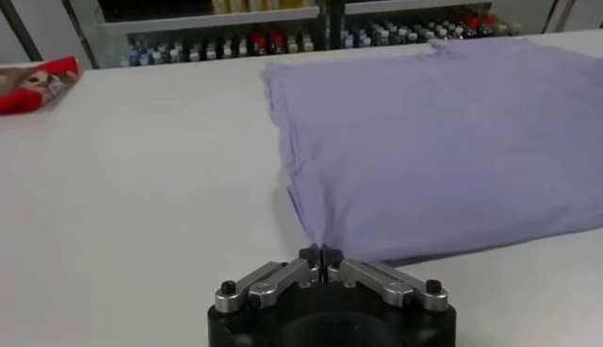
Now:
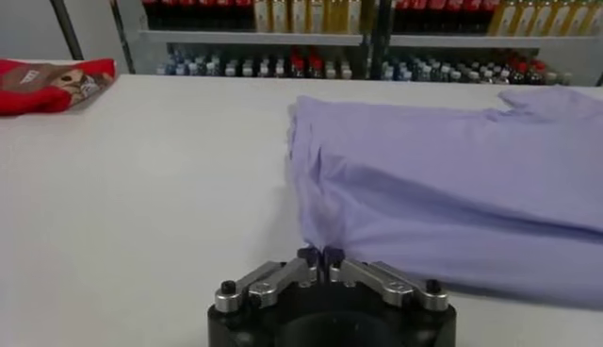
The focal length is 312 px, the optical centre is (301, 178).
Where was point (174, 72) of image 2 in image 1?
[139, 62]
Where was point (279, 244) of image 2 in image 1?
[234, 193]
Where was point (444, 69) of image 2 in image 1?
[401, 32]
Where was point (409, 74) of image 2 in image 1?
[368, 40]
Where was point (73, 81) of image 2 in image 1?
[40, 81]
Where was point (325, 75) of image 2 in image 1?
[288, 50]
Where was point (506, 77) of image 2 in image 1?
[460, 34]
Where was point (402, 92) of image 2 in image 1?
[346, 59]
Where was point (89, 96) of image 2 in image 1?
[58, 94]
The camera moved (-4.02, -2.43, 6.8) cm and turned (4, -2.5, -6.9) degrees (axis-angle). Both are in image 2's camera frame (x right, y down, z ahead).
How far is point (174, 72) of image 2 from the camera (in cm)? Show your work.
In image 1: (139, 62)
Lens distortion: small
With the camera's turn undone = (139, 62) rotated by (-4, 2.5, 6.9) degrees = (173, 71)
Shift in x = 173 - 174 = -1 px, too small to triangulate
Estimated depth ~ 136.7 cm
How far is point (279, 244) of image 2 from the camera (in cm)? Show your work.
In image 1: (234, 193)
Lens distortion: small
With the camera's turn undone = (234, 193) rotated by (-4, 2.5, 6.9) degrees = (245, 207)
Shift in y = 207 - 244 = -37 px
Pixels from centre = 207 - 178 = 29 px
Depth = (focal length * move down - pixels from centre * move ahead) / shift = (312 * (-2.43) - 29 * 6.8) / (-37) = (-758.16 - 197.2) / (-37) = -955.36 / (-37) = 25.8 cm
